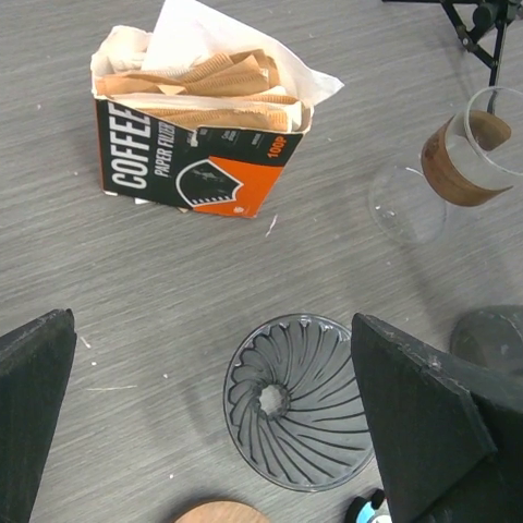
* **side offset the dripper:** 6.2 cm right
